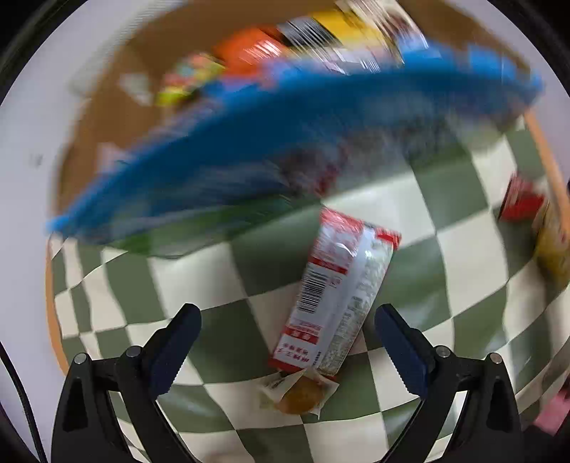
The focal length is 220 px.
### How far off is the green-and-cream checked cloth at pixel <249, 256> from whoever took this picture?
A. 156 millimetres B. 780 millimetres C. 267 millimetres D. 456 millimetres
A

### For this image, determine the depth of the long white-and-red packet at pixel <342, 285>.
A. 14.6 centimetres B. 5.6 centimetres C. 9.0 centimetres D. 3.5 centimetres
A

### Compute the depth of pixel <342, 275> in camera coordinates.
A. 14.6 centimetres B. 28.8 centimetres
A

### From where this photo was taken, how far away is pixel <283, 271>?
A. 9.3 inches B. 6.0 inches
B

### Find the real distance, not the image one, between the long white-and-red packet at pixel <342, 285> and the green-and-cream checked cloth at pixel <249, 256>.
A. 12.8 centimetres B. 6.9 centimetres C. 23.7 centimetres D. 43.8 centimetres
B

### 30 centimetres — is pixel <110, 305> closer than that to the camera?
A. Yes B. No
A

